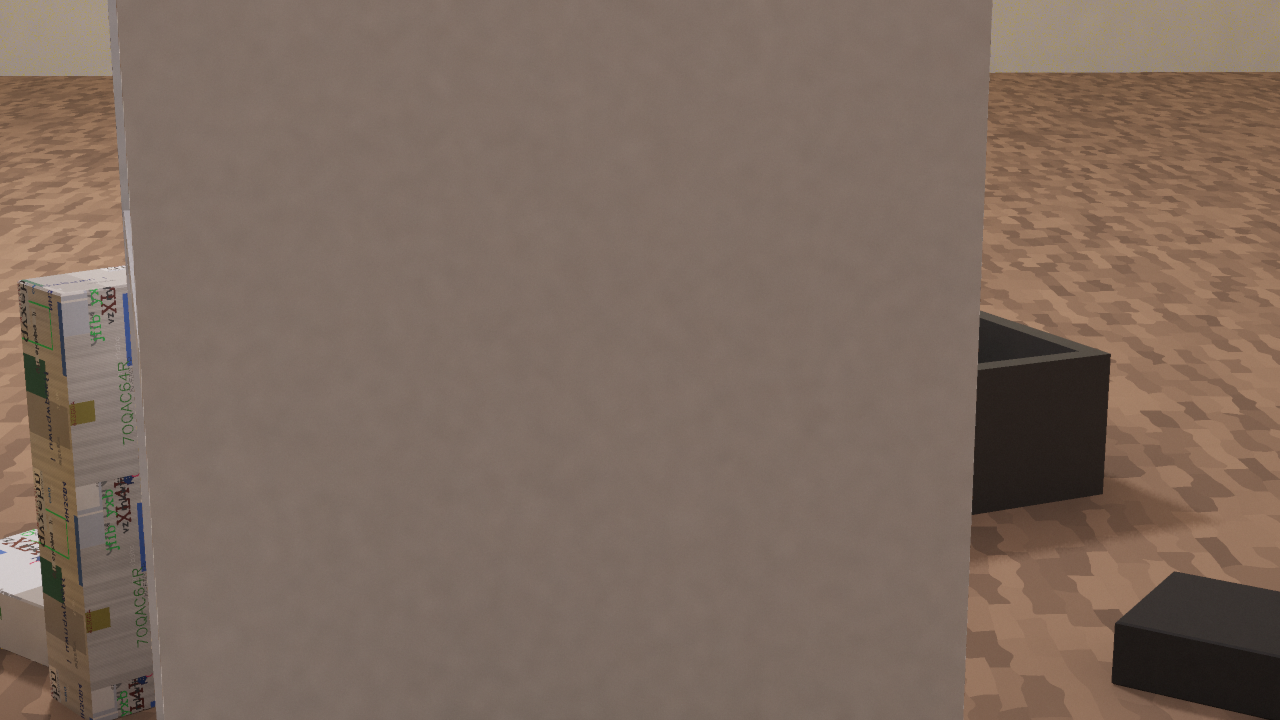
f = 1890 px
**Question:** Estimate how far from the lens point [264, 139] is.
A: 7 cm
B: 78 cm
C: 36 cm
D: 16 cm
**Answer:** C

**Question:** By how much does the camera's distance to point [1036, 22] exceed its distance to point [1041, 188]?
A: 275 cm
B: 131 cm
**Answer:** B

**Question:** Estimate the extra distance from the camera to point [129, 571] compared with point [627, 422].
A: 18 cm
B: 11 cm
C: 32 cm
**Answer:** C

**Question:** What is the direct line distance between point [1036, 22] and point [1041, 188]?
A: 251 cm
B: 140 cm
C: 78 cm
D: 449 cm
**Answer:** B

**Question:** Given point [1217, 110] and point [107, 594], return the one farther from the camera.
A: point [107, 594]
B: point [1217, 110]
**Answer:** B

